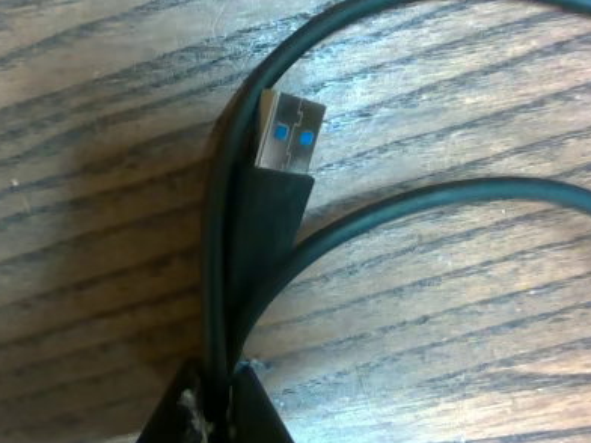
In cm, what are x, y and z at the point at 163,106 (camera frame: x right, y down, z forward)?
(-2.4, -2.1, 8.8)

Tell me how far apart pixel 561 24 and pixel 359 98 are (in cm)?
4.1

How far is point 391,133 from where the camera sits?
0.097 metres

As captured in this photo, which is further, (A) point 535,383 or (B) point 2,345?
(A) point 535,383

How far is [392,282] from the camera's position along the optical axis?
10.1 cm

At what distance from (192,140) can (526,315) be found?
7.6cm

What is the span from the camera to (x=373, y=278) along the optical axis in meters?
0.100

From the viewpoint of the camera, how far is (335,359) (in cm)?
10.1

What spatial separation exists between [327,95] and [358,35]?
0.040 feet

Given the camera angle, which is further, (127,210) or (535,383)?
(535,383)

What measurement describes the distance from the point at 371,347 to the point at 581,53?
0.070 metres

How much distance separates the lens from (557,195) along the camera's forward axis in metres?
0.104

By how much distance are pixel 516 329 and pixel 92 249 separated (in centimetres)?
8.7

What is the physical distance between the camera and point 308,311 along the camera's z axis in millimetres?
98

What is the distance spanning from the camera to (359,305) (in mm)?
100

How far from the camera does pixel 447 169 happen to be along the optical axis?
0.100 m

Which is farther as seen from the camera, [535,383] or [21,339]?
[535,383]

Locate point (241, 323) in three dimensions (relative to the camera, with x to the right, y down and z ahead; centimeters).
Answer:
(-1.1, 2.0, 9.4)

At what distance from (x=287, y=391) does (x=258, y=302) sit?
0.79 inches

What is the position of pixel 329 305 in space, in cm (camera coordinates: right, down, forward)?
(0.6, 1.7, 9.9)

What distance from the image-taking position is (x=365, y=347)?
0.334 ft
